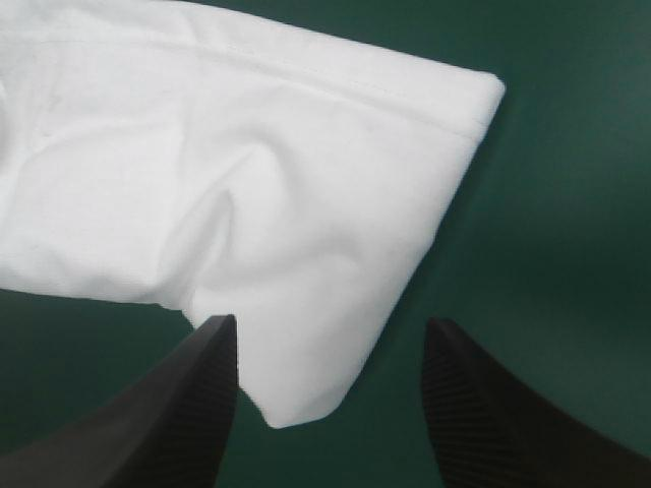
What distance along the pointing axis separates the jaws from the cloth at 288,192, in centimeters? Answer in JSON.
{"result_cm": 11.2}
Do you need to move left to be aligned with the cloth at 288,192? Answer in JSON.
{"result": true}
